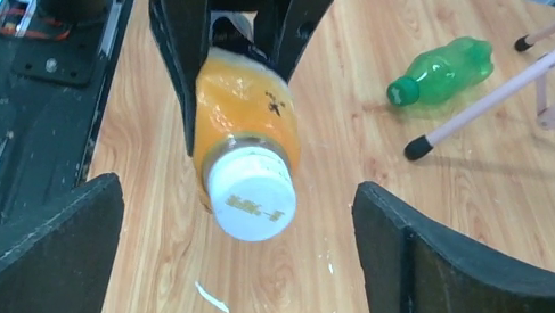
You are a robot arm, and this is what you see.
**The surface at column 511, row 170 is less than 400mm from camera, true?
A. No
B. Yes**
A

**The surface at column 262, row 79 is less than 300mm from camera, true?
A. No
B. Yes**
B

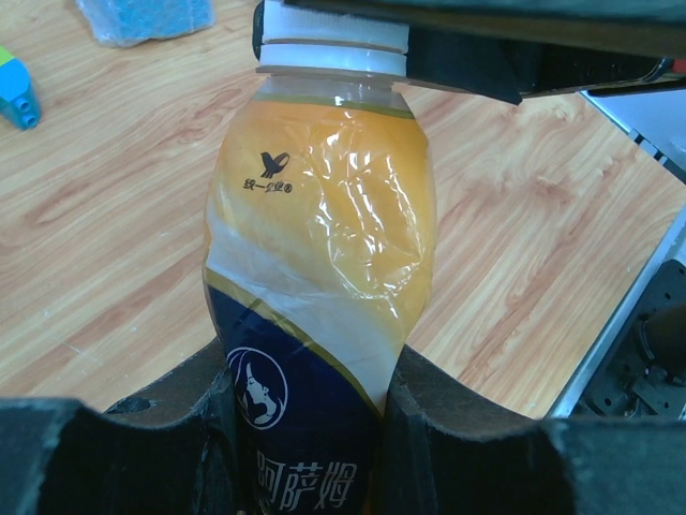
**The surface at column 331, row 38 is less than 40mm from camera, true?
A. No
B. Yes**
A

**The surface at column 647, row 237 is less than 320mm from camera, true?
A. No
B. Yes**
A

